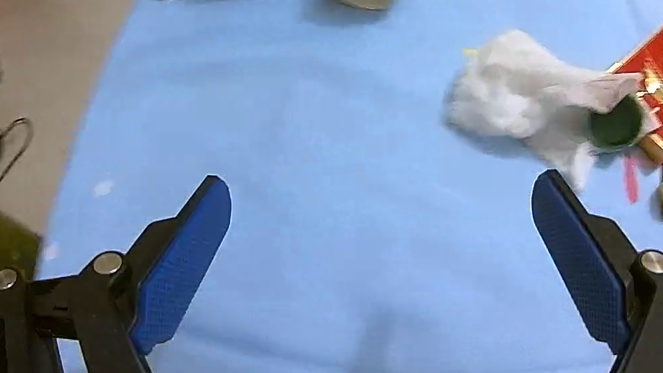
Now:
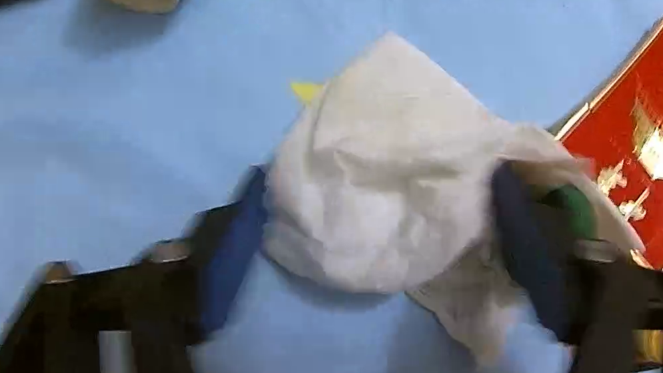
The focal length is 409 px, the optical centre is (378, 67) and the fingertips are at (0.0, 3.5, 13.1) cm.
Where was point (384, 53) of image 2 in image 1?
[511, 34]
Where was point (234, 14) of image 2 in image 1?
[422, 14]
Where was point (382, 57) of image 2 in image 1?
[511, 36]
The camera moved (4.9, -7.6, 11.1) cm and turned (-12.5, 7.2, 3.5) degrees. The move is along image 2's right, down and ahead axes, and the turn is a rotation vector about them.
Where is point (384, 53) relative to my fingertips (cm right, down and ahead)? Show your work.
In image 1: (511, 34)
Lens distortion: small
Corrected for the turn = (511, 34) rotated by (12.5, -7.2, -3.5) degrees = (455, -63)
Shift in y = -63 - 53 = -116 px
Pixels from centre = -63 - 67 = -130 px
Depth = (focal length * move down - pixels from centre * move ahead) / shift = (409 * (-7.6) - (-130) * 11.1) / (-116) = (-3108.4 - (-1443)) / (-116) = -1665.4 / (-116) = 14.4 cm
Right of the camera = (x - centre x) * depth / focal length = (384 - 378) * 14.4 / 409 = 0.2 cm
Down from the camera = (y - centre y) * depth / focal length = (53 - 67) * 14.4 / 409 = -0.5 cm
Offset = (right, down, depth) - fingertips = (0.2, -0.5, 14.4) - (0.0, 3.5, 13.1) = (0.2, -4.0, 1.3) cm
If I closed now, would that point be between the fingertips? no
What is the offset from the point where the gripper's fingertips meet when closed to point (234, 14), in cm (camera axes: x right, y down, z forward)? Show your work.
In image 1: (422, 14)
Lens distortion: small
Corrected for the turn = (422, 14) rotated by (12.5, -7.2, -3.5) degrees = (365, -82)
Shift in x = 365 - 234 = 131 px
Pixels from centre = 365 - 378 = -13 px
Depth = (focal length * move right - pixels from centre * move ahead) / shift = (409 * 4.9 - (-13) * 11.1) / 131 = (2004.1 - (-144.3)) / 131 = 2148.4 / 131 = 16.4 cm
Right of the camera ~ -6.0 cm
Down from the camera ~ -2.2 cm
Offset = (right, down, depth) - fingertips = (-6.0, -2.2, 16.4) - (0.0, 3.5, 13.1) = (-6.0, -5.7, 3.3) cm
If I closed now, would that point be between the fingertips? no
